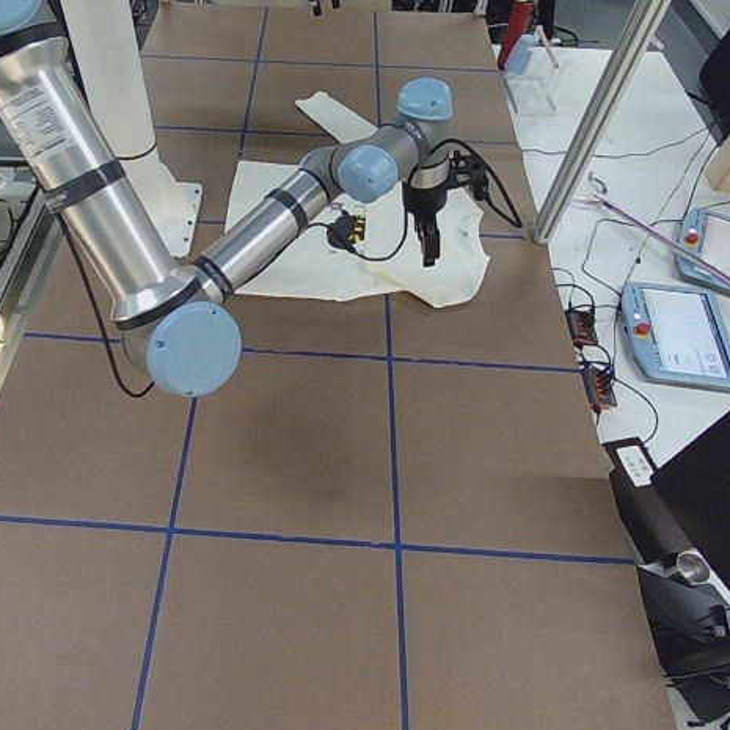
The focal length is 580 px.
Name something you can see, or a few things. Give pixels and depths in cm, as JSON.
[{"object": "black laptop", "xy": [727, 487], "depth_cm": 86.3}, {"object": "reacher grabber stick", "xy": [652, 229], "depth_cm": 160.6}, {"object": "aluminium frame post", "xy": [641, 30], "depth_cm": 101.6}, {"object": "red bottle", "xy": [517, 27], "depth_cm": 198.7}, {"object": "wooden dowel stick", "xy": [550, 52], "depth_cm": 187.2}, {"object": "silver metal cylinder", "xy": [693, 567], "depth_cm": 106.1}]
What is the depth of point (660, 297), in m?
1.468
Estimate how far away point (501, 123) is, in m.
1.758
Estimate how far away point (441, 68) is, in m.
1.946
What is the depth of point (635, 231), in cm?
162.0
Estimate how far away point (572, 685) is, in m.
0.885
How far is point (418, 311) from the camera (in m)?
1.315
